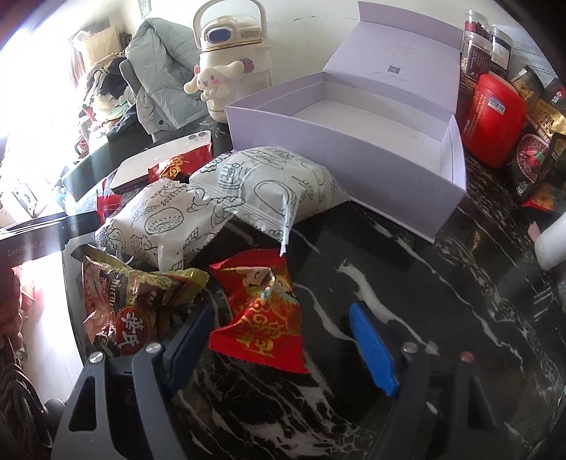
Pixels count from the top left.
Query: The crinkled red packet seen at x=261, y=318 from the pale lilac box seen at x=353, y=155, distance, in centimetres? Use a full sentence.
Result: From the crinkled red packet seen at x=261, y=318 to the pale lilac box seen at x=353, y=155 it is 12.9 cm.
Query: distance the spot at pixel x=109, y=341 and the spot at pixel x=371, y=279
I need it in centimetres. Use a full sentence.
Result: The actual distance between the spot at pixel x=109, y=341 and the spot at pixel x=371, y=279 is close to 16.7 cm.
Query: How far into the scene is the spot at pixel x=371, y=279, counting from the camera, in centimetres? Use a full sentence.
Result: The estimated depth of the spot at pixel x=371, y=279 from the camera is 14.0 cm.
